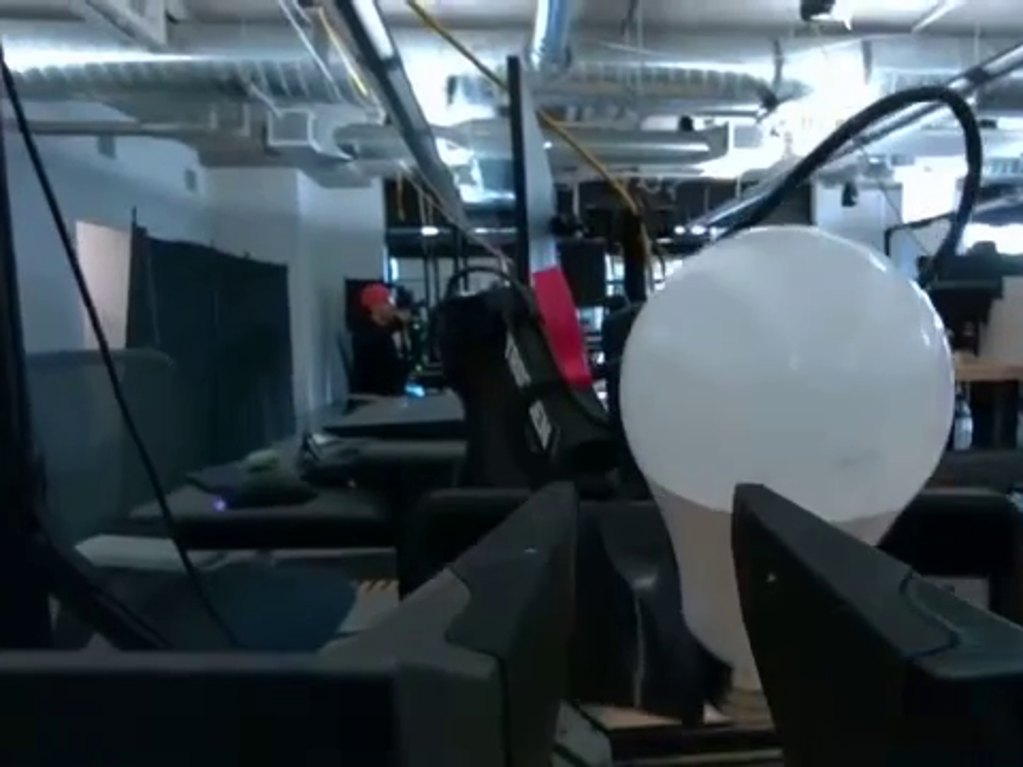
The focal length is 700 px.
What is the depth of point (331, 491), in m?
1.000
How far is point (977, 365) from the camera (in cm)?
211.4
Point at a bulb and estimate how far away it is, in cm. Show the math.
Pixel: (785, 354)
Endpoints: (634, 329), (884, 532)
Size in pixels = sqrt((884 - 634)**2 + (532 - 329)**2) = 322 px
True size ~ 6.0 cm
Depth = focal length * true size / size in pixels = 700 * 6.0 / 322 = 13.0 cm
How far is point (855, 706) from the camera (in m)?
0.067
